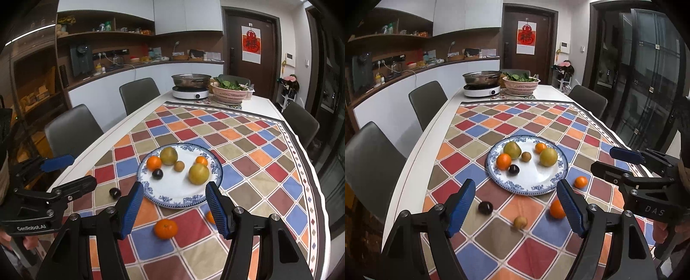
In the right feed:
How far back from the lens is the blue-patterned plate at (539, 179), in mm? 312 millimetres.
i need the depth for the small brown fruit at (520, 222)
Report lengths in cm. 20.9 centimetres.
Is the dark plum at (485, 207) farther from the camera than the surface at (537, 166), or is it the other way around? The surface at (537, 166).
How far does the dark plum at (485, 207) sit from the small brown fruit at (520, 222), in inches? 2.8 inches.
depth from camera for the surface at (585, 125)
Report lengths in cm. 56.8 centimetres.
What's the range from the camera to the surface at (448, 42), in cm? 141.7 centimetres.
